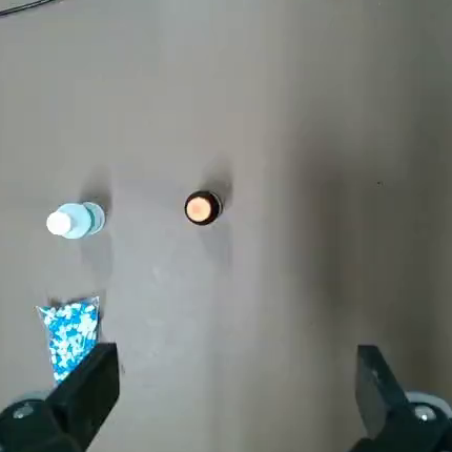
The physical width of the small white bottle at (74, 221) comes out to 5 cm.
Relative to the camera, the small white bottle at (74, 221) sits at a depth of 50 cm.
